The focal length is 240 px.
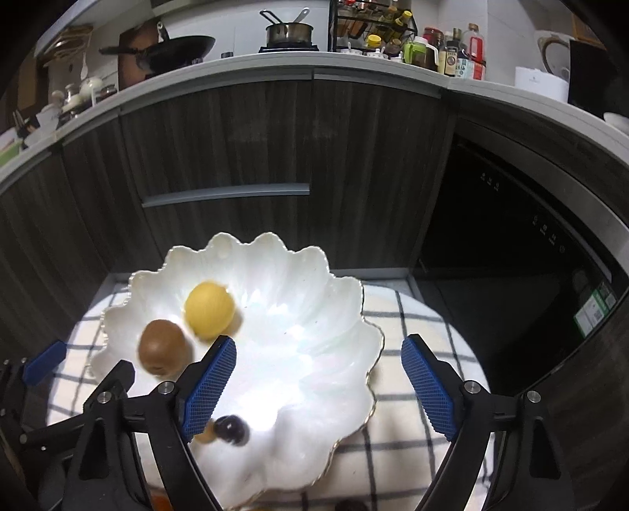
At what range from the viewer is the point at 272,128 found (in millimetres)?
560

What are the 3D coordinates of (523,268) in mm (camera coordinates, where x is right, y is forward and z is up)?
(407, 352, 5)

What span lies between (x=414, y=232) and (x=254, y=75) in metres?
0.721

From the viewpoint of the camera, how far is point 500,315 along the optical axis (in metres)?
0.425

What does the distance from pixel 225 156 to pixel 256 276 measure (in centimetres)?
49.2

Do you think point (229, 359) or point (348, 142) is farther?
point (348, 142)

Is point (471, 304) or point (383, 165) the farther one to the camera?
point (383, 165)

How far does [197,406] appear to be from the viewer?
69 millimetres

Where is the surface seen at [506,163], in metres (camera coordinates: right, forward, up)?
(0.398, 0.360, 0.228)

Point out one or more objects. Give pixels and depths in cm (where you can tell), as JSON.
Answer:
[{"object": "black appliance", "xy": [511, 244], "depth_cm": 38.6}, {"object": "tan fruit", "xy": [205, 436]}, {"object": "kiwi", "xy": [162, 346], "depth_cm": 18.8}, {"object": "dark grape", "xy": [232, 429], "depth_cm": 16.1}, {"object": "lemon", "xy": [210, 309], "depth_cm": 22.5}, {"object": "bowl", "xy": [298, 353], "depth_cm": 24.6}]

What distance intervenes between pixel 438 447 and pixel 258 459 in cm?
17.1

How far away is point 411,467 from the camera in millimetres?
159

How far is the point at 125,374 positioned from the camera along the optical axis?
0.350ft

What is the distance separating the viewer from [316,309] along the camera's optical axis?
261 millimetres

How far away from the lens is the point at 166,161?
0.578m

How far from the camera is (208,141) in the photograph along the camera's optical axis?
22.10 inches

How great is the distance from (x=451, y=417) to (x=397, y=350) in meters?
0.206

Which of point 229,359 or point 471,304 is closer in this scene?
point 229,359
